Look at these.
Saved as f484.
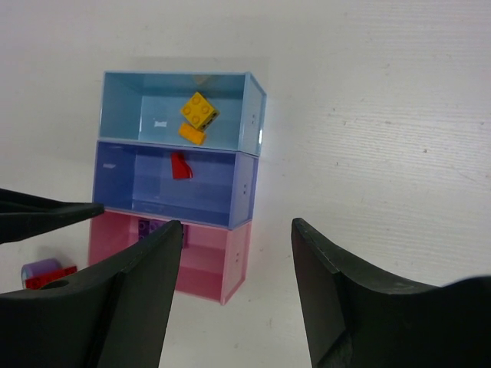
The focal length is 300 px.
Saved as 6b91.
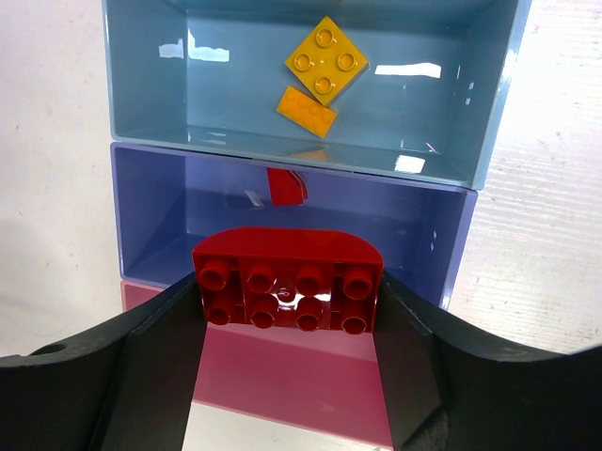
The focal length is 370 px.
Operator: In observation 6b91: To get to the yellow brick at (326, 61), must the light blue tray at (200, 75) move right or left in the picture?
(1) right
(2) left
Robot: (1) right
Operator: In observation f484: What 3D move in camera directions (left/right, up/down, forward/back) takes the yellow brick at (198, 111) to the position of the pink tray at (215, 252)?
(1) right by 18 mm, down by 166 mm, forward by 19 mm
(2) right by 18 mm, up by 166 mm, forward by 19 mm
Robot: (1) right by 18 mm, down by 166 mm, forward by 19 mm
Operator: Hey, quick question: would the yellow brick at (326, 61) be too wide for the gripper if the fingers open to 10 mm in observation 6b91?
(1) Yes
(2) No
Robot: (1) Yes
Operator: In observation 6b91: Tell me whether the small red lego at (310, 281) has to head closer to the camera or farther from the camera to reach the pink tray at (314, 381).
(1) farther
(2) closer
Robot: (1) farther
